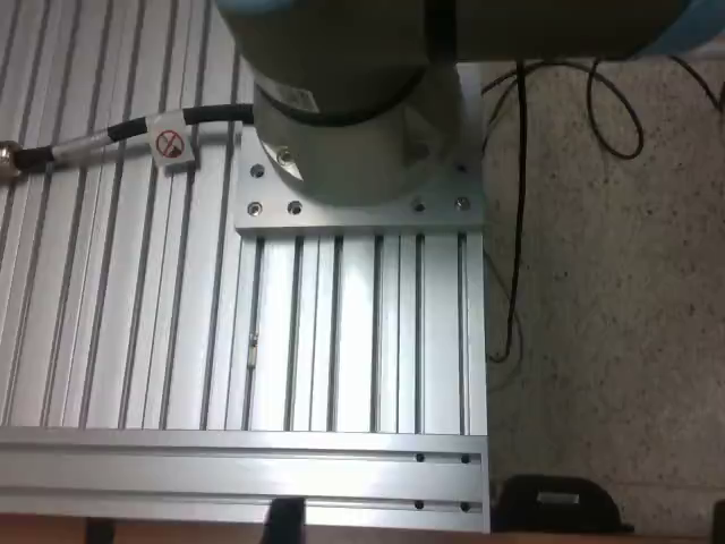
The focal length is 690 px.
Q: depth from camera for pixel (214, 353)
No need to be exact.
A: 0.52 m
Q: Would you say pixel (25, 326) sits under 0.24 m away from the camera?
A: no
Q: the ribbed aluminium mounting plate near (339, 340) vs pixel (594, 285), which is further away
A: pixel (594, 285)
